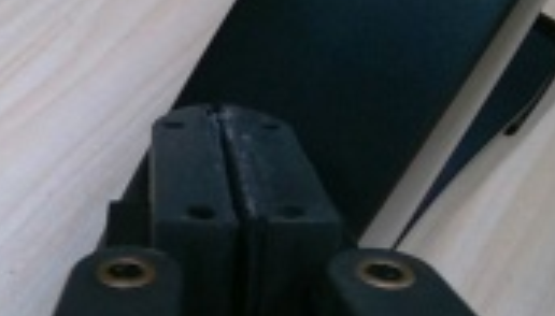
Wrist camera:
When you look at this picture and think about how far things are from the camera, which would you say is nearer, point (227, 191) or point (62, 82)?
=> point (227, 191)
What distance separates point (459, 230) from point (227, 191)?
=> roughly 162 millimetres
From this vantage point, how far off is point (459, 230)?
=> roughly 236 millimetres
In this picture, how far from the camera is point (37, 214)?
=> roughly 208 millimetres
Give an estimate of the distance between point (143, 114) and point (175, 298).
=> roughly 176 millimetres
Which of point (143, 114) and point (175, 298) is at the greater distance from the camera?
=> point (143, 114)
